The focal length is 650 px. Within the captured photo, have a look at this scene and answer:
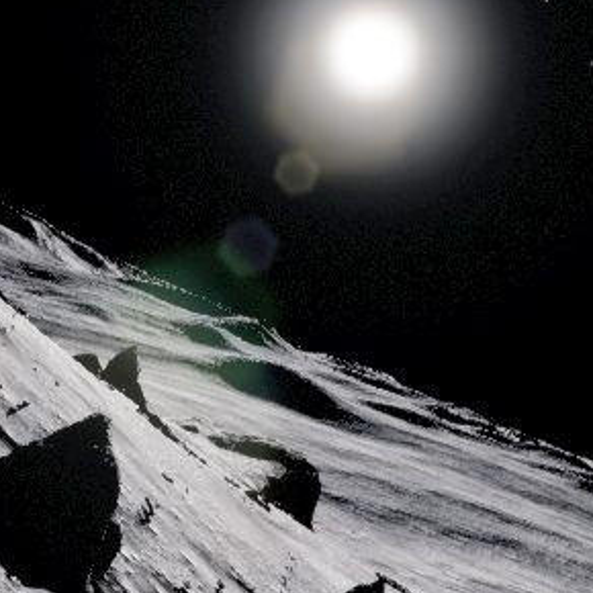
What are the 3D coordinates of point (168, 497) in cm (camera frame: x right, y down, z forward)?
(-125, 189, 663)

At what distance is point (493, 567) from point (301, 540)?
2300 inches

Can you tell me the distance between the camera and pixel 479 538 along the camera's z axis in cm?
8081

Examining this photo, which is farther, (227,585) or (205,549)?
(205,549)

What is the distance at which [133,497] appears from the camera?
5.56 metres

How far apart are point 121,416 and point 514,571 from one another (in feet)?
235

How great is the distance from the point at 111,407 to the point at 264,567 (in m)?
2.56

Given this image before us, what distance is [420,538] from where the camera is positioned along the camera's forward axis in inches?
2817

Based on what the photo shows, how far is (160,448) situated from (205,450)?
40809 mm

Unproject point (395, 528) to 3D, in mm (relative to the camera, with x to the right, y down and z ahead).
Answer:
(10107, 23374, 72257)

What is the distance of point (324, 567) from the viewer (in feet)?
52.5

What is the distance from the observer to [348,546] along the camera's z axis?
5722 centimetres

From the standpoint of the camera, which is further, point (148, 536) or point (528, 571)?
point (528, 571)

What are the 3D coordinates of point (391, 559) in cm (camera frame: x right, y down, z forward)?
(790, 2165, 5936)

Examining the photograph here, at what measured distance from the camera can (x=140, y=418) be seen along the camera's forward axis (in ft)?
30.4

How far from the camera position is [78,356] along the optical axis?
1068 cm

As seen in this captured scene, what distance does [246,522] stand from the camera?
854cm

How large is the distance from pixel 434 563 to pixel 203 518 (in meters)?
61.7

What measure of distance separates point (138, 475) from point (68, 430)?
3864mm

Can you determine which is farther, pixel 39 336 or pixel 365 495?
pixel 365 495

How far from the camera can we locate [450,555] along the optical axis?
69.0 meters

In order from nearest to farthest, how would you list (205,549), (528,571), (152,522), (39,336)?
(152,522) → (205,549) → (39,336) → (528,571)

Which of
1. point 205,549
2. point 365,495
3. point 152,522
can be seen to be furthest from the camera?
point 365,495
